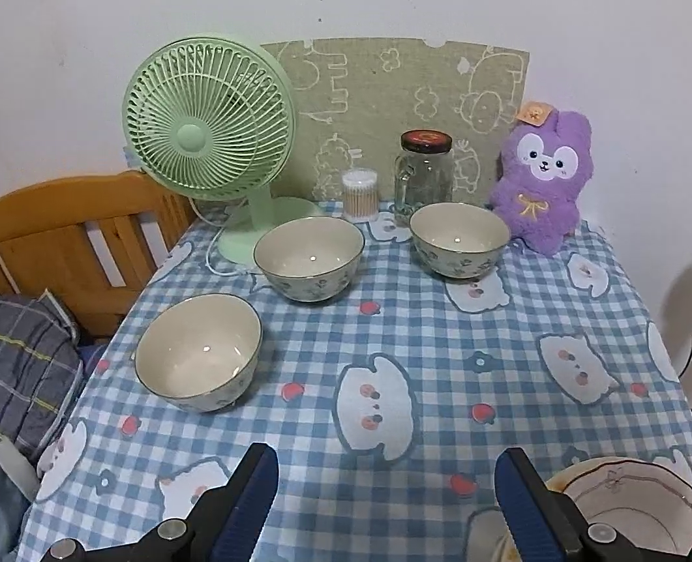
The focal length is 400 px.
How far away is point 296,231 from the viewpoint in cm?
49.7

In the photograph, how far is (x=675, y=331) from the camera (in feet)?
2.408

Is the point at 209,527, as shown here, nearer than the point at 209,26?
Yes

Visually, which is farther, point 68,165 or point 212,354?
point 68,165

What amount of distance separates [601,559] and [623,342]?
0.446m

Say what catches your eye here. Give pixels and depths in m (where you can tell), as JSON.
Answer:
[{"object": "cotton-swab tub", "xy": [360, 193], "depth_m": 0.584}, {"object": "green fan", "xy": [207, 135], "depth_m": 0.395}, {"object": "glass jar", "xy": [425, 168]}, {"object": "purple plush toy", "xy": [542, 178], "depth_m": 0.497}]

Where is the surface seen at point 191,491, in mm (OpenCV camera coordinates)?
(-141, 178, 299)

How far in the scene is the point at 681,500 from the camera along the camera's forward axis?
19.5cm

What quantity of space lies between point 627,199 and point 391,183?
1.396ft

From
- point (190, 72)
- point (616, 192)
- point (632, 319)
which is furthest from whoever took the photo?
point (616, 192)

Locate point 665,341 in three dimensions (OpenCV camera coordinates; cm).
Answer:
(78.9, 11.7, 75.7)

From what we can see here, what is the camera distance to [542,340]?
40.8cm

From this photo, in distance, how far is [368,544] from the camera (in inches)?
10.08

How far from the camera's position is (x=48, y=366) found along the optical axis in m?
0.723

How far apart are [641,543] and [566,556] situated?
270 millimetres

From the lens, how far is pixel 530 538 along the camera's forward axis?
7.1 centimetres

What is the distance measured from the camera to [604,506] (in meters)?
0.221

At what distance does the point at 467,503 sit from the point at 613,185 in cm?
58.9
